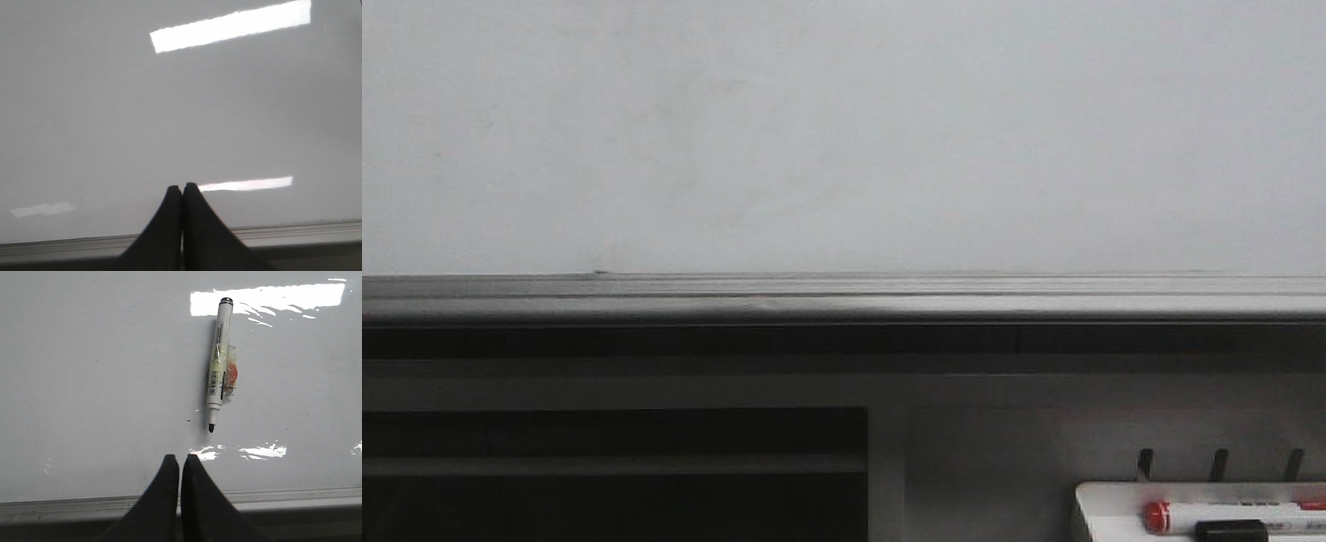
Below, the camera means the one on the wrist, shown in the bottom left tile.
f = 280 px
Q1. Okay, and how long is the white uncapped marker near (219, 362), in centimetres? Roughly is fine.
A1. Maybe 13 centimetres.

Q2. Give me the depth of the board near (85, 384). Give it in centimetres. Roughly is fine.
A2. It's about 28 centimetres away.

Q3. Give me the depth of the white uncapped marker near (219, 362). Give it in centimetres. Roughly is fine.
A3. Close to 26 centimetres.

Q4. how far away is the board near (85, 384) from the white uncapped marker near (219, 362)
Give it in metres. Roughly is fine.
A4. My estimate is 0.13 metres.

